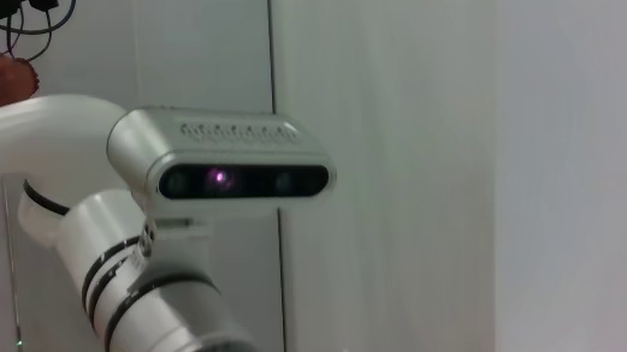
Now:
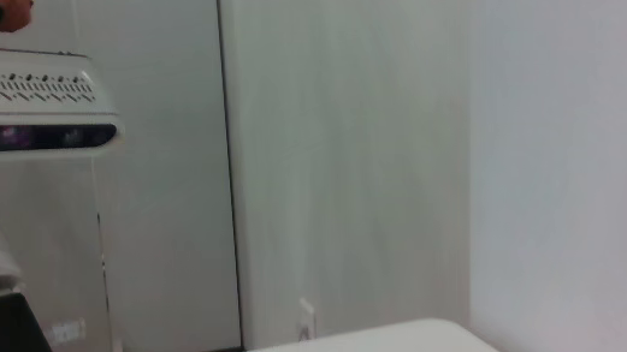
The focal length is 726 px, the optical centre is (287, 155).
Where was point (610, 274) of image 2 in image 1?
[617, 338]
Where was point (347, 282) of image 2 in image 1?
[388, 336]
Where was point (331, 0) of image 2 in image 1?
[374, 65]
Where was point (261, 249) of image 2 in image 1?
[307, 299]
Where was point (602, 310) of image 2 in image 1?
out of view
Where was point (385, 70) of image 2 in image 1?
[424, 132]
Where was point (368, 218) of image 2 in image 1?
[408, 273]
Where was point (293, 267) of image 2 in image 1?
[336, 318]
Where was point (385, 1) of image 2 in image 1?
[423, 69]
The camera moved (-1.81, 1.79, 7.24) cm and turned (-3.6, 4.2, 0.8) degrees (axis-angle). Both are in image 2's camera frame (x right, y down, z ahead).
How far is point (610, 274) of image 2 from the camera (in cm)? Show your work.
In image 1: (617, 338)
Lens distortion: small
Without the rotation = (617, 338) rotated by (3.6, -4.2, -0.8) degrees = (553, 281)
Disparity in x = 553 - 610 = -57 px
Pixels from centre = 553 - 287 = 266 px
Depth = (focal length * move right - pixels from centre * move ahead) / disparity = (726 * (-1.81) - 266 * 7.24) / (-57) = (-1314.06 - 1925.84) / (-57) = -3239.9 / (-57) = 56.8 cm
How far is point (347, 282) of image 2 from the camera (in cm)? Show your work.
In image 1: (388, 336)
Lens distortion: small
Without the rotation = (388, 336) rotated by (3.6, -4.2, -0.8) degrees = (335, 286)
Disparity in x = 335 - 347 = -12 px
Pixels from centre = 335 - 287 = 48 px
Depth = (focal length * move right - pixels from centre * move ahead) / disparity = (726 * (-1.81) - 48 * 7.24) / (-12) = (-1314.06 - 347.52) / (-12) = -1661.58 / (-12) = 138.5 cm
